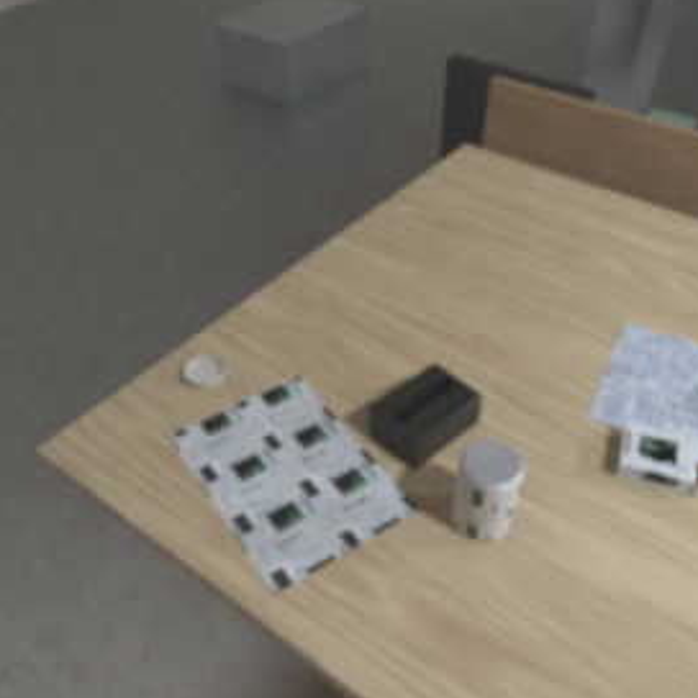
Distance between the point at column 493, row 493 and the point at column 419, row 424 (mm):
168 mm
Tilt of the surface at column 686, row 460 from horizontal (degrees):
1 deg
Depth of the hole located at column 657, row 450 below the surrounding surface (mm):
12 mm
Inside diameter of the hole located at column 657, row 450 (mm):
39 mm
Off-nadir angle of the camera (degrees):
48 deg
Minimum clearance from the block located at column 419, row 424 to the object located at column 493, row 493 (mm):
73 mm
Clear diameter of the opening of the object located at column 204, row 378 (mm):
57 mm
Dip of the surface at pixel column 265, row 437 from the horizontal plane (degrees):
0 deg
